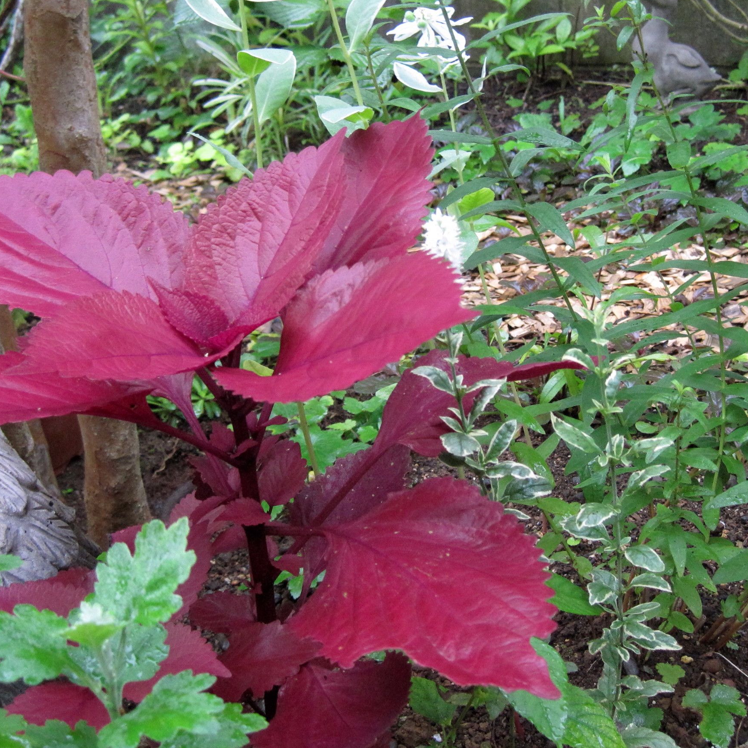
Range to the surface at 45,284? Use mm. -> Roughly 793mm from the viewpoint.
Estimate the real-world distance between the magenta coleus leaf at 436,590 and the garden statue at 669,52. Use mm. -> I get 1892mm.
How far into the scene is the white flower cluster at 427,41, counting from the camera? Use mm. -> Roughly 1311mm from the viewpoint.
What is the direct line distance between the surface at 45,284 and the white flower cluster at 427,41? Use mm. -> The distance is about 673mm.
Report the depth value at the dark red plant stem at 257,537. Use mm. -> The depth is 840mm.
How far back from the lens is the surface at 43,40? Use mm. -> It's 1113mm away.
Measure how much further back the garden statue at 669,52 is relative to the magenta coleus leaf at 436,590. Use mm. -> Roughly 1632mm farther from the camera.
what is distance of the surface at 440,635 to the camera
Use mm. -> Around 681mm.
